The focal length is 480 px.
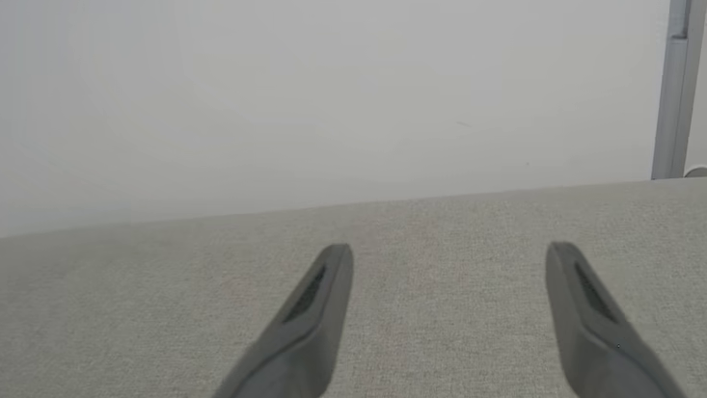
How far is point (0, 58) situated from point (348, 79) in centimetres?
43.9

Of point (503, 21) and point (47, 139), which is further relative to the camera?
point (47, 139)

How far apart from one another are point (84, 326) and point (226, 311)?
0.118 m

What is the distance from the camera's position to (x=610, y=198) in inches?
16.43

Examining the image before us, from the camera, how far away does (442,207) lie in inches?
18.22

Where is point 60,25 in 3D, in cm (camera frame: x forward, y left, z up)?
(62.4, 35.0, 21.0)

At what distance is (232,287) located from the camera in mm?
407

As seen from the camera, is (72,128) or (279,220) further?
(72,128)

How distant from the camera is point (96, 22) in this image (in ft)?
2.017

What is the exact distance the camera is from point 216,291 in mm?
408

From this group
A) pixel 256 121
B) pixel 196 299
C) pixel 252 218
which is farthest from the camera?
pixel 256 121

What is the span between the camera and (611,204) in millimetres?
407

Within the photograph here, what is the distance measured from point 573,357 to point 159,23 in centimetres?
63.3

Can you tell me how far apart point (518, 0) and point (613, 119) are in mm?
199

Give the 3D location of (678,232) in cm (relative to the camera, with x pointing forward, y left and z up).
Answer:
(35.2, -26.3, -2.9)

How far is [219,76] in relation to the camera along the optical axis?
0.626 m

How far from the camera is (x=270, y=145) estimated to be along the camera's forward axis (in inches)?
26.18

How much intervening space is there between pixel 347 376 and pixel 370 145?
385mm

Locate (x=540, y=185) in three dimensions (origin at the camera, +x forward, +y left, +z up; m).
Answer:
(0.625, -0.255, 0.017)

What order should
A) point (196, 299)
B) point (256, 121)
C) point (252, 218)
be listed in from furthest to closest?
point (256, 121), point (252, 218), point (196, 299)

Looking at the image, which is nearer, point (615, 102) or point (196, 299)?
point (196, 299)

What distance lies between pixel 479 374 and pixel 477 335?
2.9cm

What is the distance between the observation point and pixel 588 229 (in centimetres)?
37.8
